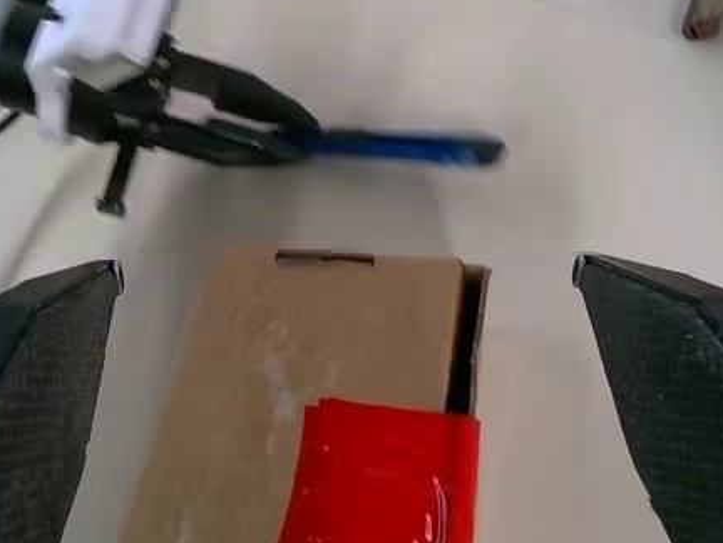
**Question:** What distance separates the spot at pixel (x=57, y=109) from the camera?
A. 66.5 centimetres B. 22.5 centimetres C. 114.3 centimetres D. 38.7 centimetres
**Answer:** B.

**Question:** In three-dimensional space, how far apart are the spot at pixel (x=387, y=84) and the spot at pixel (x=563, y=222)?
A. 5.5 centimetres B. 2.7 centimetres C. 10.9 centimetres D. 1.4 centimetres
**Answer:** C.

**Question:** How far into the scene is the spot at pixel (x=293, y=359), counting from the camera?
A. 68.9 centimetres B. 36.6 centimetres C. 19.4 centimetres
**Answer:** C.

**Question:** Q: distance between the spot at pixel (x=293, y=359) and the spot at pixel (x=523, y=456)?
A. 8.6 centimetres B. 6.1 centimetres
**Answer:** A.

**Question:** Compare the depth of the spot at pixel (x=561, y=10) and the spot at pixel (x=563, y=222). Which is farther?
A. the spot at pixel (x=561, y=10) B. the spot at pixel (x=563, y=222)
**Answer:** A.

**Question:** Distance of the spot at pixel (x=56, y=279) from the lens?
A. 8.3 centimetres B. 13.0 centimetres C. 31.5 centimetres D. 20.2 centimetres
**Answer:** A.

